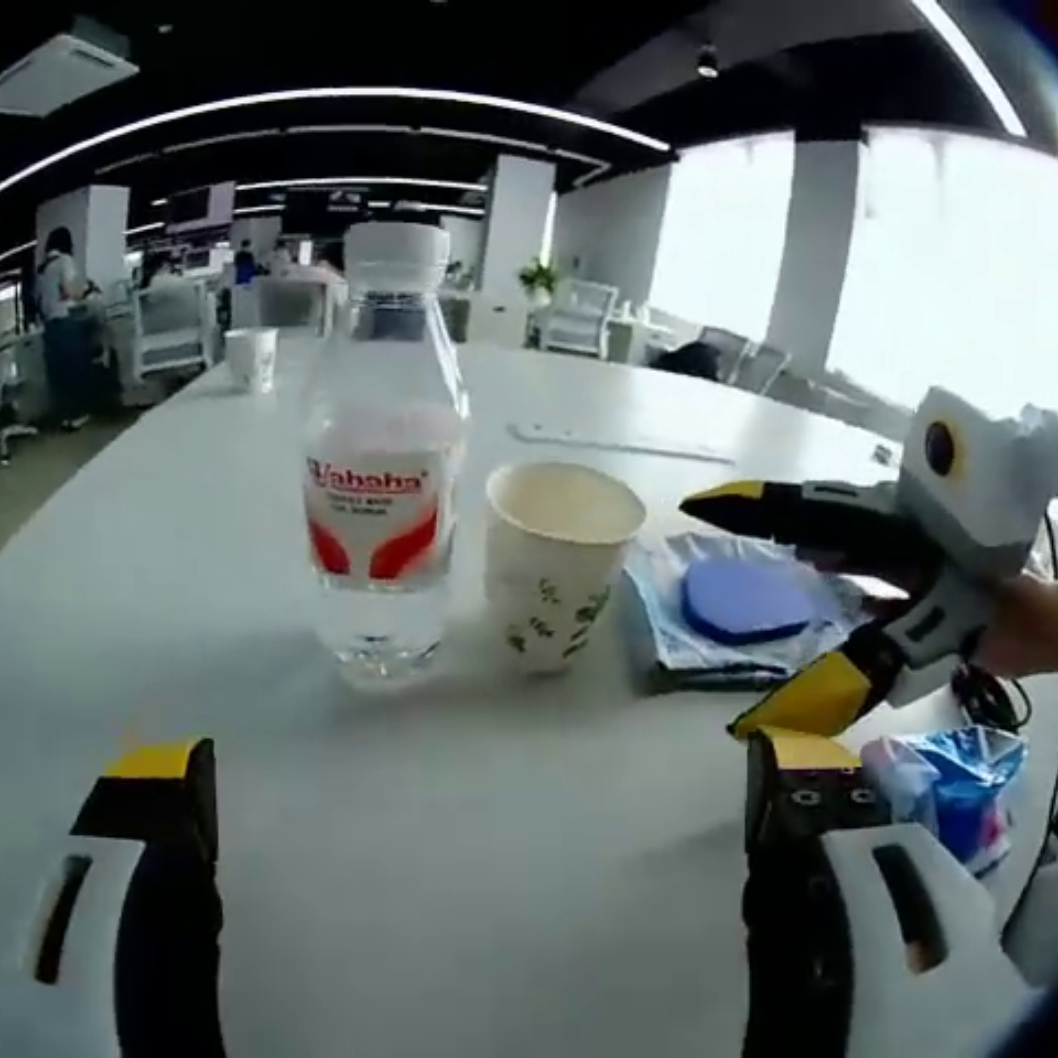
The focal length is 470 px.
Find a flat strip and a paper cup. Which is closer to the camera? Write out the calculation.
Flat strip: pixel (598, 441), depth ~ 49.9 cm
Paper cup: pixel (558, 563), depth ~ 16.9 cm
Compare the depths: 16.9 < 49.9
Closer: paper cup
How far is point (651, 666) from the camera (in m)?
0.221
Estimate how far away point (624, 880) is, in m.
0.128
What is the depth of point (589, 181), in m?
4.514
